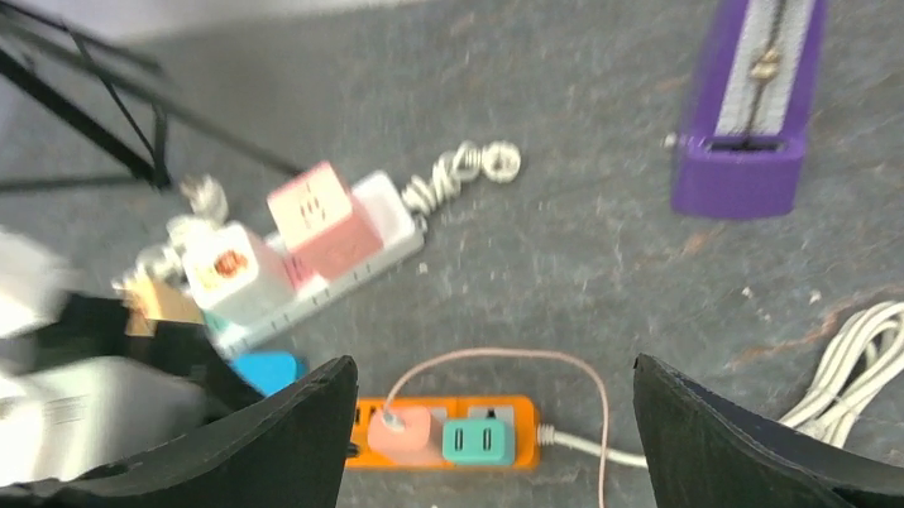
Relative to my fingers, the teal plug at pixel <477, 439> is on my left.
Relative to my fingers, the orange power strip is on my left.
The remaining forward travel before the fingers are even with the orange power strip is 113 millimetres.
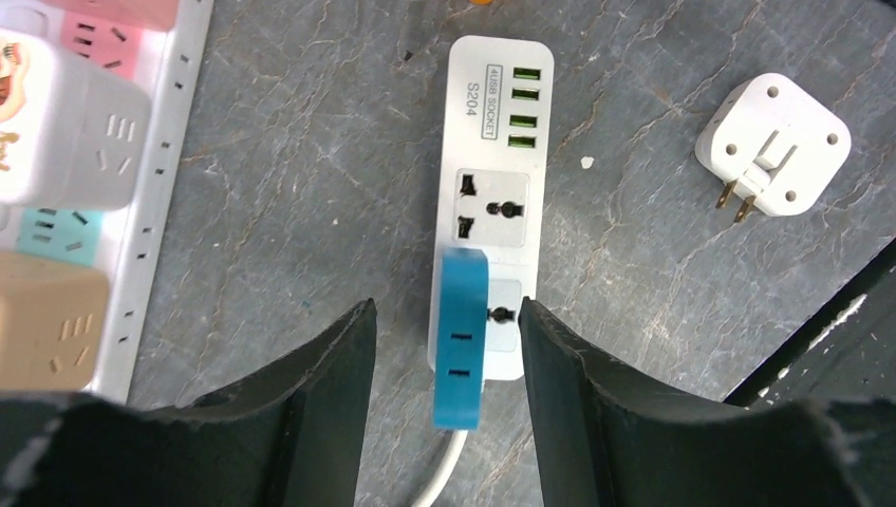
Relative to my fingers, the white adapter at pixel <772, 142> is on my right.
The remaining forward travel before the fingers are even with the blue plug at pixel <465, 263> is 19 millimetres.
